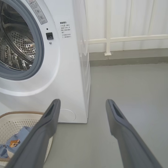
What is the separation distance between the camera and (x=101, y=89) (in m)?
0.838

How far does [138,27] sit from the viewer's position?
1.075 meters

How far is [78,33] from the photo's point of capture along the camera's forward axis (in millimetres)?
379

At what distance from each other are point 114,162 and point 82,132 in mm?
185

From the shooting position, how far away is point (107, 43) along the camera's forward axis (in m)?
1.110

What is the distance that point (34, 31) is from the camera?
36.2 cm

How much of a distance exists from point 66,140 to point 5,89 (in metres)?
0.374

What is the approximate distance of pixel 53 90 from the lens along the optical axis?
47.5 cm

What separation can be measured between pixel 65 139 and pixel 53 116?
0.528m

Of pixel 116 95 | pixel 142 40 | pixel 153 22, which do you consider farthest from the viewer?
pixel 142 40

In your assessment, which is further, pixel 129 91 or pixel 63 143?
pixel 129 91

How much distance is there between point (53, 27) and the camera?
1.157 feet

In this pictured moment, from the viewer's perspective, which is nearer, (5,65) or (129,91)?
(5,65)

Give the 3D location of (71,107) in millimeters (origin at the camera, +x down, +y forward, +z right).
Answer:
(105, 523, -57)

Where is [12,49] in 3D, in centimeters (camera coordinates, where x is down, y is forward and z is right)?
(-18.5, 60.7, -39.3)

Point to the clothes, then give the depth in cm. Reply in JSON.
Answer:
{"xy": [15, 143], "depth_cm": 42.0}

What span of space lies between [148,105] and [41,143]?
735 mm

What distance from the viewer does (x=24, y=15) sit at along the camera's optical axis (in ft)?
1.113
